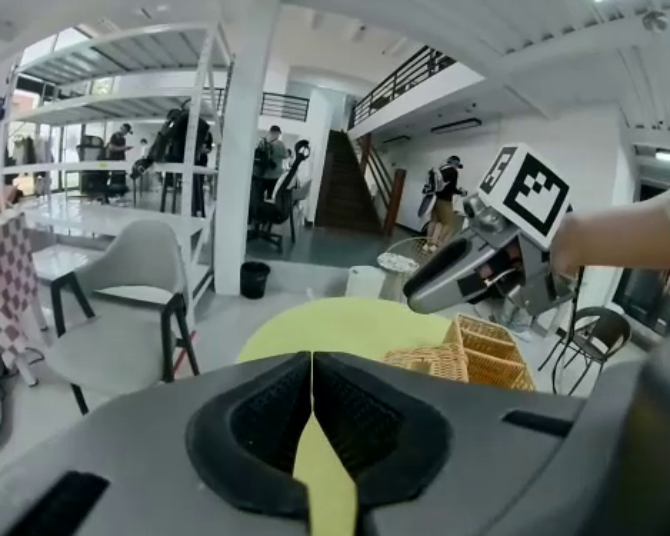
**Quick one: depth of the box at x=482, y=358? Round it.**
0.31m

**Could you work out the distance between the grey chair at x=136, y=275 and the box at x=482, y=358? Round it.**
1.09m

**The surface at x=113, y=220 further away than the grey chair at x=136, y=275?**
yes

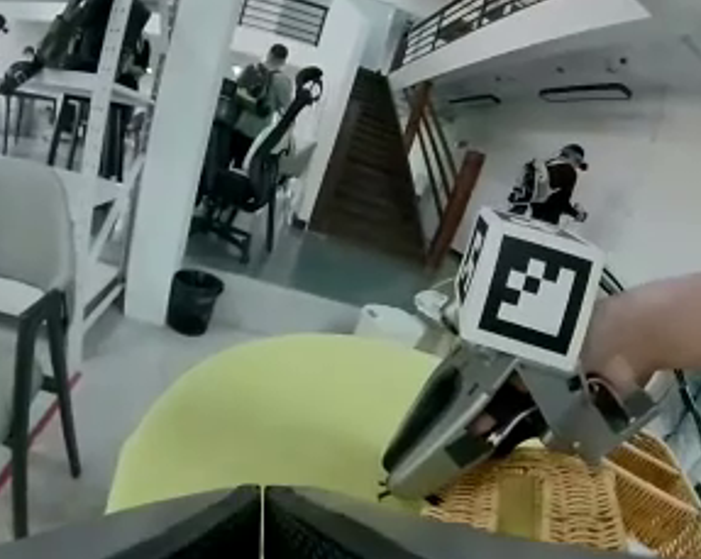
**Quick one: depth of the surface at x=399, y=469? Round it.**
0.24m

**Could you work out the distance between the surface at x=206, y=103 and the surface at x=392, y=213? Round it.**
3.02m

**The surface at x=345, y=247 further away than the surface at x=301, y=245?**
yes

